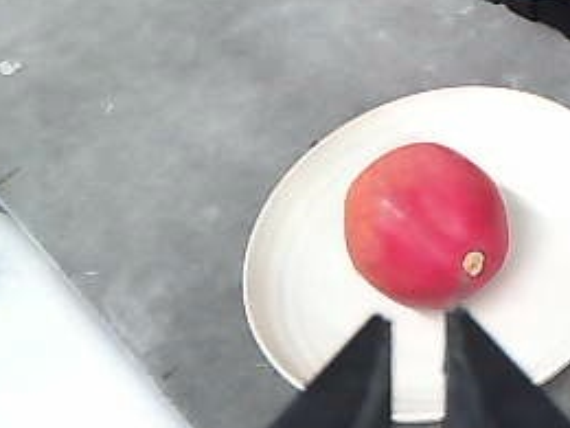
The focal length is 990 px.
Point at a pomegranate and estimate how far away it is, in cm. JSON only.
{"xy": [424, 211], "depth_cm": 44.7}
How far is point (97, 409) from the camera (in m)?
0.506
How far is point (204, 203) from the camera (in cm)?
58.7
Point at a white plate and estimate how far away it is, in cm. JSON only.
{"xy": [560, 176], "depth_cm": 51.4}
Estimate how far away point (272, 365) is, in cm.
46.5
